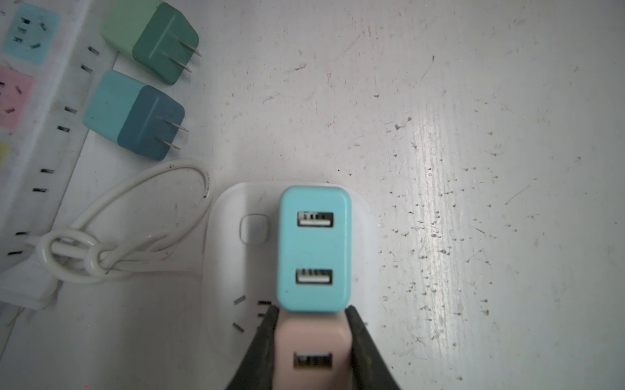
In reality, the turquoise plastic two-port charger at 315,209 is 25 millimetres wide.
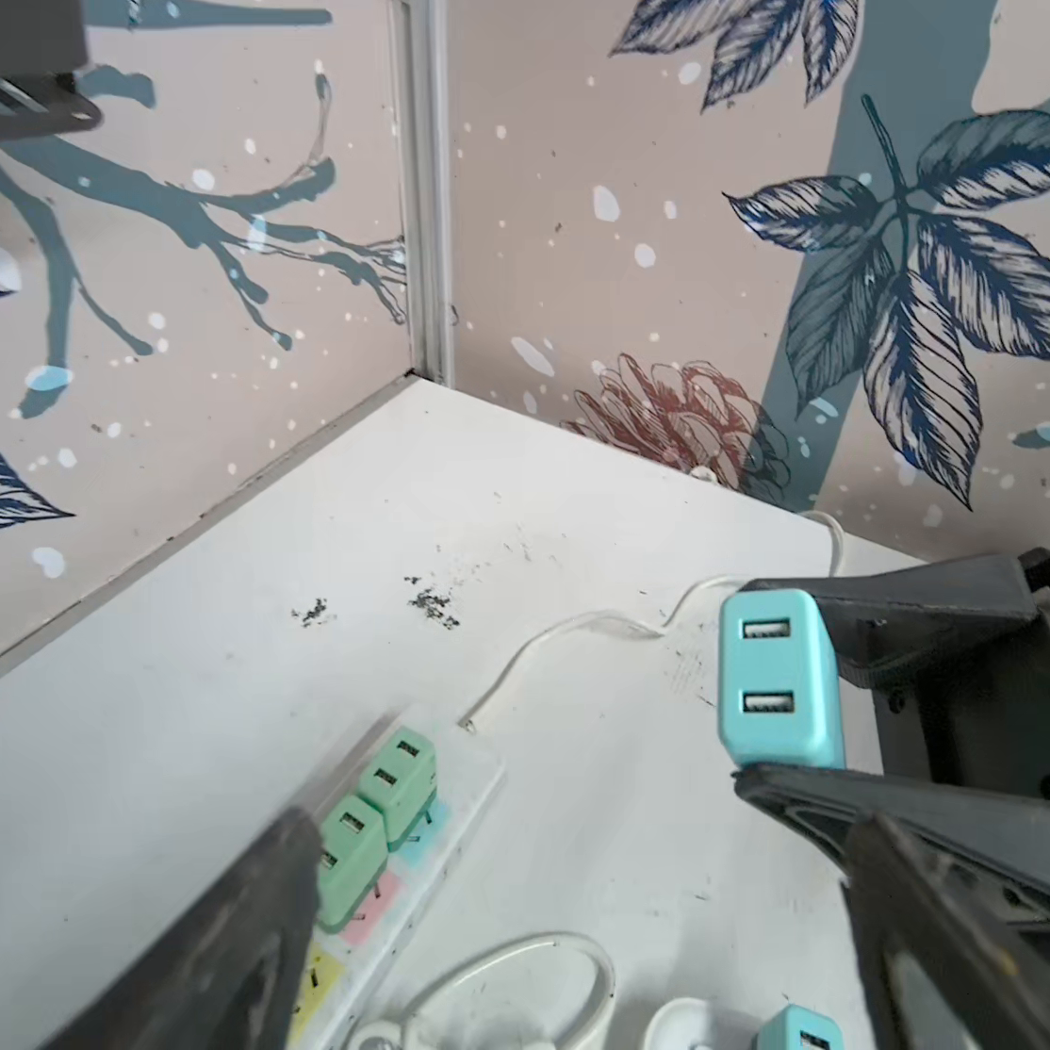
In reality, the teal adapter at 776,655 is 29 millimetres wide.
